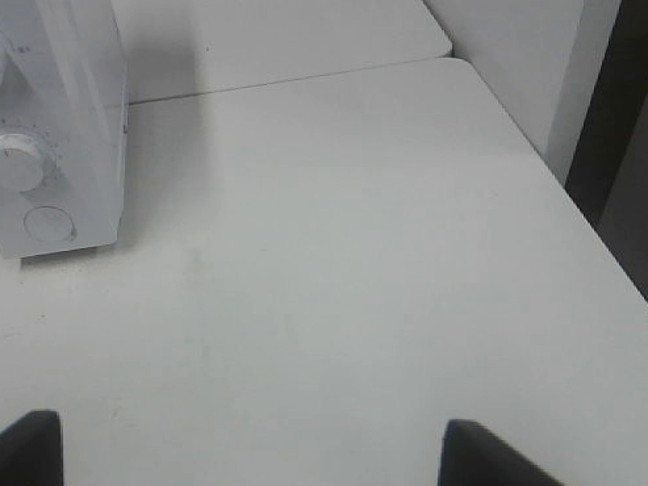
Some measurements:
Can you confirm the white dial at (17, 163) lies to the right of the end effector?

No.

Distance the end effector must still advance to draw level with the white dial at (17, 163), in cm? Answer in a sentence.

For the fingertips to be even with the white dial at (17, 163), the arm must advance 33.7 cm.

